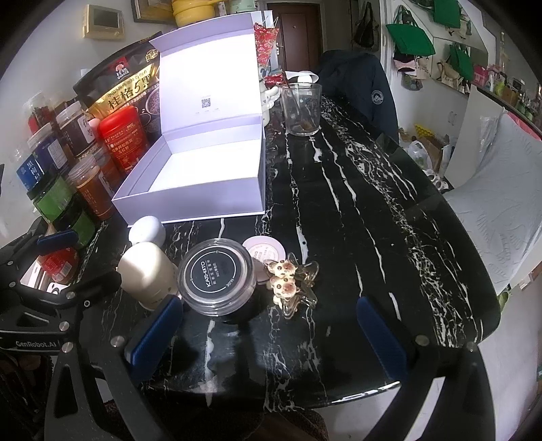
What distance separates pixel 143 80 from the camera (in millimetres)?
314

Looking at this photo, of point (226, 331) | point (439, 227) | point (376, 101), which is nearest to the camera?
point (226, 331)

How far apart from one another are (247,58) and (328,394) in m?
0.534

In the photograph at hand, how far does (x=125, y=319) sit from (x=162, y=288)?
9.6 cm

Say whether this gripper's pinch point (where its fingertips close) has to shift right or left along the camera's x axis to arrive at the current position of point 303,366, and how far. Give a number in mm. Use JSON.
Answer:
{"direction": "right", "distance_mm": 28}

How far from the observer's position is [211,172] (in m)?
0.344

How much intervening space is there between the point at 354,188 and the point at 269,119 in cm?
33.2

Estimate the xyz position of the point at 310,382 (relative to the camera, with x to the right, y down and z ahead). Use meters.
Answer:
(0.035, 0.125, 0.142)

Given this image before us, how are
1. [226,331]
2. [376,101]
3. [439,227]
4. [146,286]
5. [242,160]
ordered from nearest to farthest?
[146,286] → [226,331] → [439,227] → [242,160] → [376,101]

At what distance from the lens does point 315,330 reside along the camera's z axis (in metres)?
0.172

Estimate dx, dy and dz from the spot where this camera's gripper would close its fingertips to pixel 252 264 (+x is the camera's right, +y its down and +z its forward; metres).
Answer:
(-0.014, -0.012, 0.036)

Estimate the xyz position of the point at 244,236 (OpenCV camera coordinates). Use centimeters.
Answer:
(-3.0, 0.3, 24.8)

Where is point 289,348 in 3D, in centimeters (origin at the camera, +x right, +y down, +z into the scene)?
(1.8, 10.0, 16.4)

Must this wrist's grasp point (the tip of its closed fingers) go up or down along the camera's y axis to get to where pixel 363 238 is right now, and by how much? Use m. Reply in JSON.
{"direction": "up", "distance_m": 0.032}

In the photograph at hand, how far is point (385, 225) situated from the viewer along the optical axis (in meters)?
0.238

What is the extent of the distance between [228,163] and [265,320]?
0.919ft

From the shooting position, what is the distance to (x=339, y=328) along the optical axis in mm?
170

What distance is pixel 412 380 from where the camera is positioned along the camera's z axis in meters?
0.042

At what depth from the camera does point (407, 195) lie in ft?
0.884

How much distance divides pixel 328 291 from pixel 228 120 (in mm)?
362

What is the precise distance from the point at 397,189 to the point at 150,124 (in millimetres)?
542

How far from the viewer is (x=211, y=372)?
15.3 cm

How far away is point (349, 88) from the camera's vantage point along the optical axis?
54.5 centimetres

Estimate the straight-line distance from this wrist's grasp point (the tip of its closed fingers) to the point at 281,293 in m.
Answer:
0.029

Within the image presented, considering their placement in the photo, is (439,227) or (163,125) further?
(163,125)

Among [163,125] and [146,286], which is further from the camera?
[163,125]
